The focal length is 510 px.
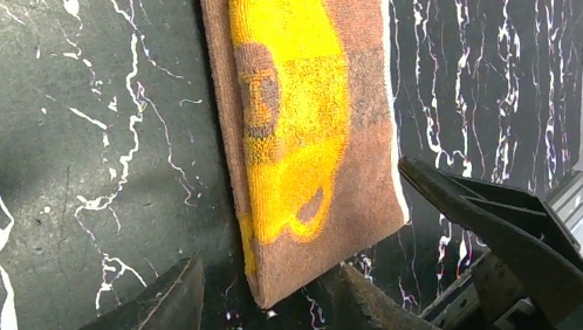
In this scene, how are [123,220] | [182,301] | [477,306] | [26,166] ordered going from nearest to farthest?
[182,301] → [26,166] → [123,220] → [477,306]

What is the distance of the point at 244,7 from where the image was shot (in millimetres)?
238

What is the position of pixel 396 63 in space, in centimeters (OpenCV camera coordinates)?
(7.4, -7.2, 37.0)

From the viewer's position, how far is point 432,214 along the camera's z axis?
1.422 ft

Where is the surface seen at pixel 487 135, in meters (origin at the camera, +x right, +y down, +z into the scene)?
(0.187, -0.028, 0.495)

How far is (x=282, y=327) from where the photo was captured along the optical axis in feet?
1.014

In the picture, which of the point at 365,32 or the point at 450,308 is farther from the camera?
the point at 450,308

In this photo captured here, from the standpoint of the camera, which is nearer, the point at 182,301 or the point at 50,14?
the point at 182,301

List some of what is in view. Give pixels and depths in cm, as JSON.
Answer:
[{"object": "yellow towel", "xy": [301, 93], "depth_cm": 27.7}]

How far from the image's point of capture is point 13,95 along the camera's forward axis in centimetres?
18.7

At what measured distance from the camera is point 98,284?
0.218 meters

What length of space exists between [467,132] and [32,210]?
377 mm

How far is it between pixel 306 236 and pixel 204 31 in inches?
4.95

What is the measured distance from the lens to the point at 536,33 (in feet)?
1.828

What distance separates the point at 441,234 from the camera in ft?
1.476

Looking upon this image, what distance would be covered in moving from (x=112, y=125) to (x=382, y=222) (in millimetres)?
197

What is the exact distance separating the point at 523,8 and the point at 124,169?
45.8 cm

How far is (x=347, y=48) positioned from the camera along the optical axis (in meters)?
0.300
